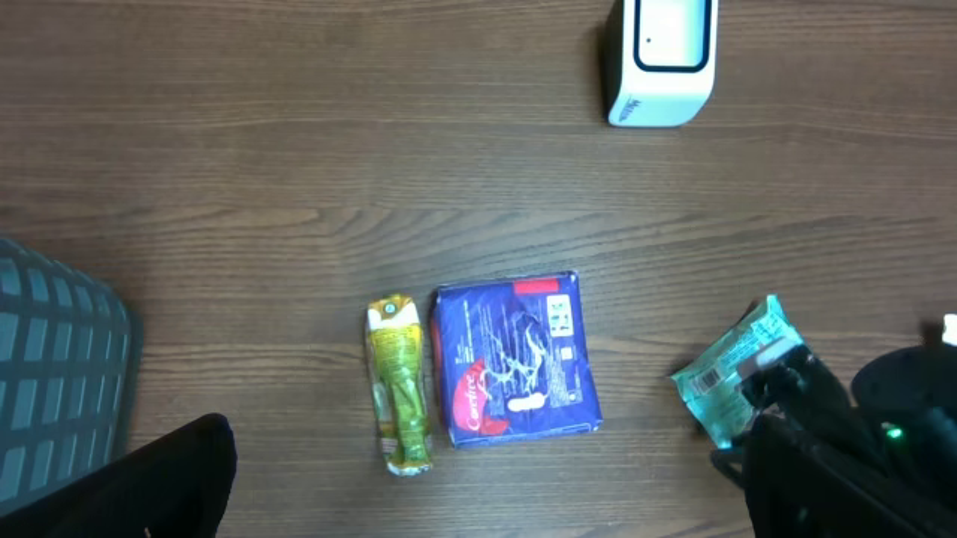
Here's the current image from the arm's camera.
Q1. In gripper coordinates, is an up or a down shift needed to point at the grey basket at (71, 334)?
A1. The gripper should go down.

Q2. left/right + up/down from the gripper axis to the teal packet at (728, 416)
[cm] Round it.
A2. It's 20 cm right and 21 cm down in the gripper's frame.

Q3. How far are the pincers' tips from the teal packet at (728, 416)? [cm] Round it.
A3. Approximately 37 cm.

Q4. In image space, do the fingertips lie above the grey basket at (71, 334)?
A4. No.

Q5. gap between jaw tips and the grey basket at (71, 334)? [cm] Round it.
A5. It's 34 cm.

